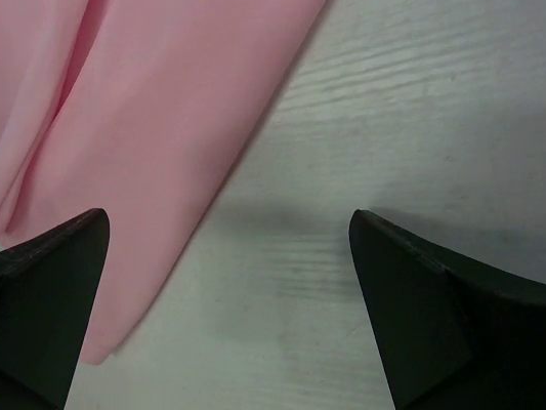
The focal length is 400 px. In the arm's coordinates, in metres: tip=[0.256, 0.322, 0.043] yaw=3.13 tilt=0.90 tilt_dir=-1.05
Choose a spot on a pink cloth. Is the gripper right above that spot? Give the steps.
Pink cloth: at (134, 43)
Where the gripper would land: (267, 196)
Gap right in the picture ≈ -0.078 m
Gap up in the picture ≈ 0.072 m
Picture right, in the arm's axes = (cos(yaw), sin(yaw)) = (cos(3.13), sin(3.13)) = (-1.000, 0.012)
Picture up, in the arm's axes = (-sin(yaw), cos(yaw)) = (-0.012, -1.000)
Move = gap right × picture right + gap up × picture up = -0.078 × (-1.000, 0.012) + 0.072 × (-0.012, -1.000) = (0.077, -0.073) m
Target = tip + move = (0.256, 0.322) + (0.077, -0.073) = (0.333, 0.249) m
Distance to move = √(0.077² + (-0.073)²) = 0.106 m
Lined up (within 0.02 m)? 0.106 ≥ 0.02, so no
